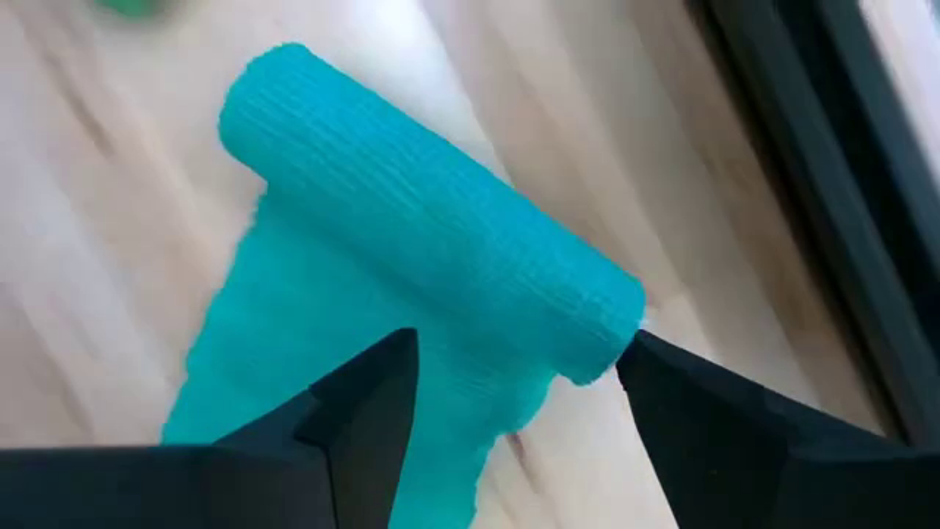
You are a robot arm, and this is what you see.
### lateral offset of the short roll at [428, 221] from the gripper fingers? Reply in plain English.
For the fingers to line up with the short roll at [428, 221], the hand should shift 2.1cm to the left.

